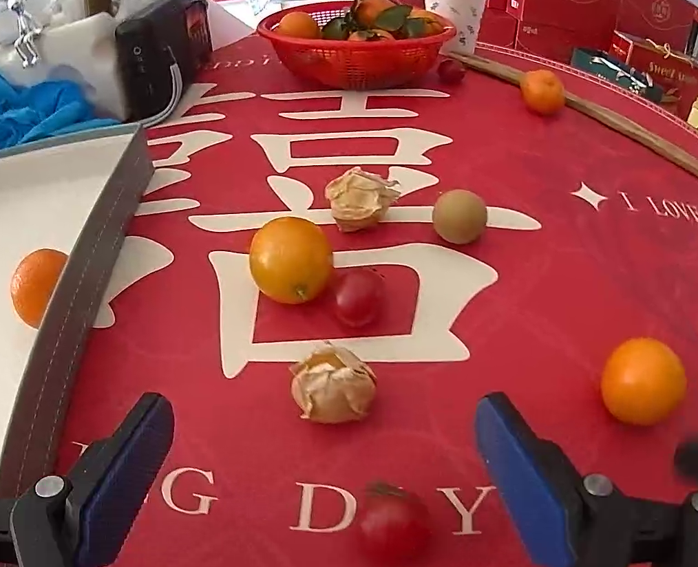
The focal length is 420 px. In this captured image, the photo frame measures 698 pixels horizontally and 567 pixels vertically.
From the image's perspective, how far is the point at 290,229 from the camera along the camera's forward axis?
162 mm

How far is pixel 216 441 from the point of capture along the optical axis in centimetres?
13.6

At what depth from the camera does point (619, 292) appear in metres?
0.182

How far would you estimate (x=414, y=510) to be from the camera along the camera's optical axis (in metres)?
0.109

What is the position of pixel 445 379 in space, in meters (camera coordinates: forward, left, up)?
(0.154, -0.037, -0.036)

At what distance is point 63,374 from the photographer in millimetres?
135

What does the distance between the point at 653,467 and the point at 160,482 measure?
187 mm

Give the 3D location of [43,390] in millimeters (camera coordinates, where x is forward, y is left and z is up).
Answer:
(120, 109, -39)

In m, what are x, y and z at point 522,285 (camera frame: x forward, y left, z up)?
(0.185, -0.080, -0.001)

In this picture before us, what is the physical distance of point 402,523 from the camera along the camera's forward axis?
0.346ft

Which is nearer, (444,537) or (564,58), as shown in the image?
(444,537)

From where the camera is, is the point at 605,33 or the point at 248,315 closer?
the point at 248,315

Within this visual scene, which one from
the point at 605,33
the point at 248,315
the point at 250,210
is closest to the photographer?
the point at 248,315

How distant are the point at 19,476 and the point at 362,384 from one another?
0.120 meters

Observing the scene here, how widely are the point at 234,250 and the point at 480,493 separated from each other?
0.151 metres

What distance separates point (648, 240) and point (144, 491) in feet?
0.895

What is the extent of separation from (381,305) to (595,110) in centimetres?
29.4

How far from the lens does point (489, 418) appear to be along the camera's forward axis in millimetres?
102

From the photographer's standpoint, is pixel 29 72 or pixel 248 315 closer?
pixel 248 315

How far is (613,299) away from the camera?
0.180 metres

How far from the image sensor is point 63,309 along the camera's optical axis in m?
0.138

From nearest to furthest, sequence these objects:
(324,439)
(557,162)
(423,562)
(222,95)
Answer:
(423,562) < (324,439) < (557,162) < (222,95)

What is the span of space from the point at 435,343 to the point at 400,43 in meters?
0.220
